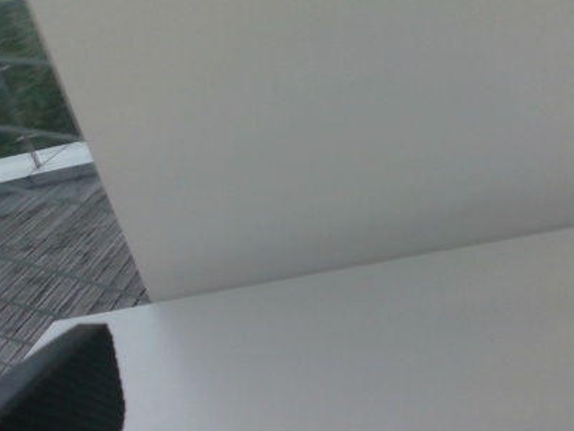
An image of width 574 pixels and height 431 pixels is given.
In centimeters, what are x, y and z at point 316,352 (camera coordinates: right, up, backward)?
(2.3, -10.4, -49.0)

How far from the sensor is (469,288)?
20.14 inches

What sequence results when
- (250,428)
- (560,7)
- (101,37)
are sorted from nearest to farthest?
(250,428) < (560,7) < (101,37)

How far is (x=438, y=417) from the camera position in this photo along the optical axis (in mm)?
391

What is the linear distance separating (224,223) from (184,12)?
204 mm

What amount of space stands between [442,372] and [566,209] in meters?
0.272

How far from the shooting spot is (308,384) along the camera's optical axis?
1.503 feet

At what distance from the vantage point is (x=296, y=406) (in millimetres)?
441

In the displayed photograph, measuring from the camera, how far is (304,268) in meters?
0.663

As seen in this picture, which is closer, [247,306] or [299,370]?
[299,370]

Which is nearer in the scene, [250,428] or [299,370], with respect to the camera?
[250,428]

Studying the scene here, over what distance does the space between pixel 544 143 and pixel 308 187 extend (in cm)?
22.8

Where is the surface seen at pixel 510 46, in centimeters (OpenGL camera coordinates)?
(19.6, 14.9, -54.6)

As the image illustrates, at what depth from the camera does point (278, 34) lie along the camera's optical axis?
561mm

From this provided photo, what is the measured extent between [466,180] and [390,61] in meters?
0.139

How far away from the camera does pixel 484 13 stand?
1.757 feet

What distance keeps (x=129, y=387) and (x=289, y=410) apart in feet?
0.489

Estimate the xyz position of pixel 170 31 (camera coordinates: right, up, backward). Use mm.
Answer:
(-100, 160, -569)

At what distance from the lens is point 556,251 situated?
1.738 feet

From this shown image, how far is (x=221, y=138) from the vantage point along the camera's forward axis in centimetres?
60.9

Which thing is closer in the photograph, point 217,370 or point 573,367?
point 573,367

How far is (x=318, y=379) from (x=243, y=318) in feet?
0.420

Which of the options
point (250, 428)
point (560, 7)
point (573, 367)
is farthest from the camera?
point (560, 7)
